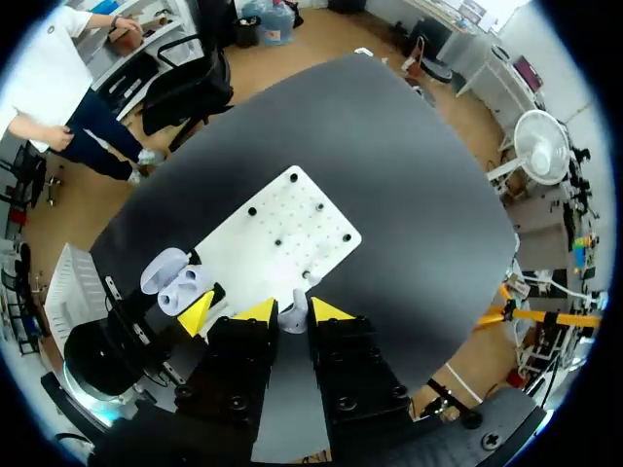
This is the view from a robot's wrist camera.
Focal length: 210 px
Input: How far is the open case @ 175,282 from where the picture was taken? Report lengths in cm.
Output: 13.1 cm
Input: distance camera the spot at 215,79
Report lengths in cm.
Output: 72.6 cm
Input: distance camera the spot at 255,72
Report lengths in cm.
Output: 121.8 cm
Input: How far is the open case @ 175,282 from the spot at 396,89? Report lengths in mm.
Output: 533 mm
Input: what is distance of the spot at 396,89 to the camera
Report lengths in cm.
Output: 36.2 cm
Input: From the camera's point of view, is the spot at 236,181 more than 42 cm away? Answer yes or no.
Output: No
